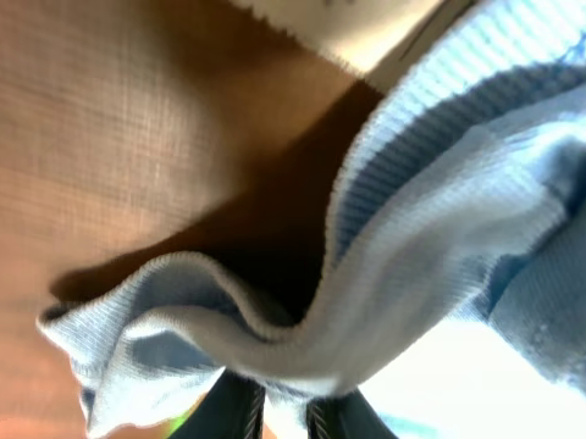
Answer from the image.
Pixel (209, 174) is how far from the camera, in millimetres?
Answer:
Approximately 63 millimetres.
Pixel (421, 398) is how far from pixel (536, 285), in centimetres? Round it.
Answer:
Approximately 7 centimetres.
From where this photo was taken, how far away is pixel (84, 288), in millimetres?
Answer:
Approximately 87 millimetres.
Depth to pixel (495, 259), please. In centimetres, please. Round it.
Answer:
Approximately 7 centimetres.
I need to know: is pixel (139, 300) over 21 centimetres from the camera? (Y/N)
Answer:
N.
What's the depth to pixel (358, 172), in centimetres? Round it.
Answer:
Approximately 6 centimetres.
